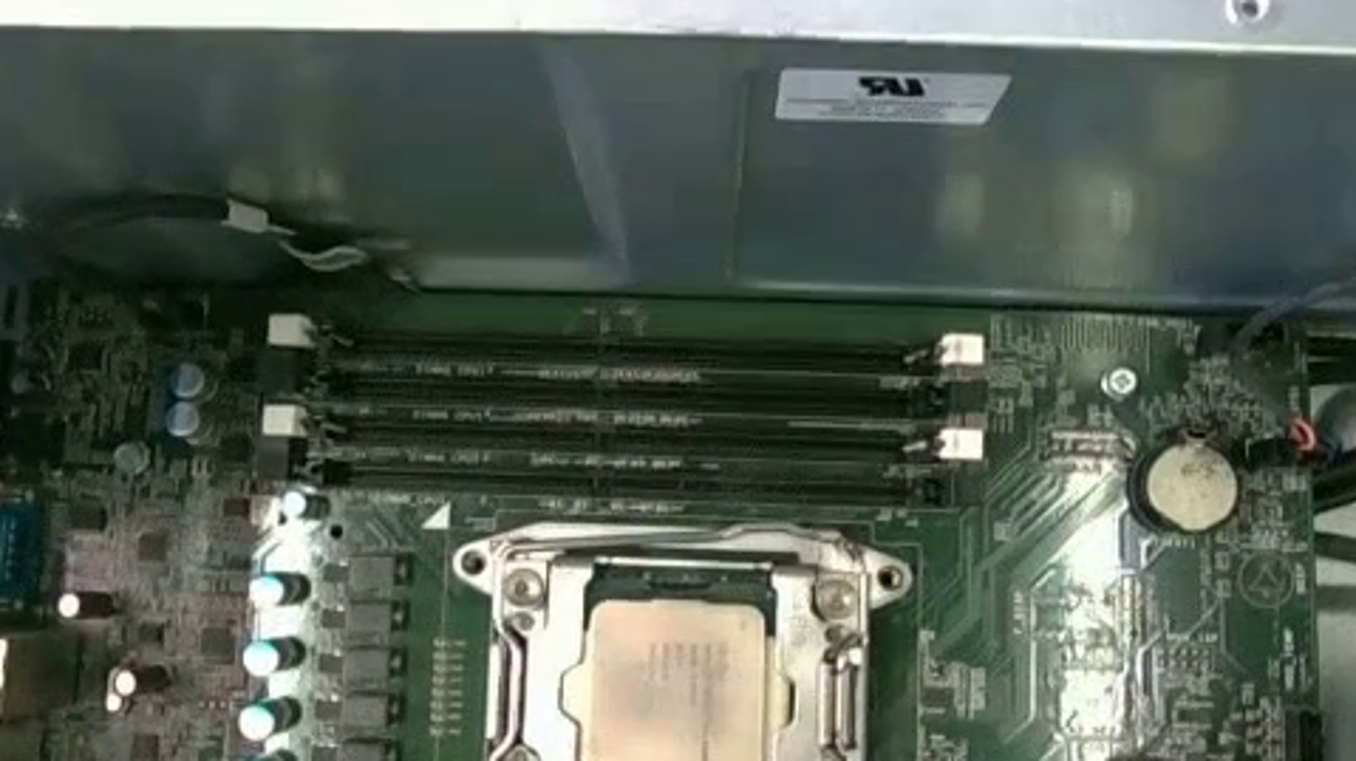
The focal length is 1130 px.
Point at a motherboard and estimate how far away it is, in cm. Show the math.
Location: (437, 592)
Opposite edges: (62, 691), (1312, 633)
Size in the image = sqrt((1312 - 62)^2 + (691 - 633)^2) = 1251 px
Physical size ≈ 28.2 cm
Depth = focal length * physical size / size in the image = 1130 * 28.2 / 1251 = 25.5 cm
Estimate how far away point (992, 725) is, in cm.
24.8
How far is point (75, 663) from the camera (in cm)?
25.2
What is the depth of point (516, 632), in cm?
24.9
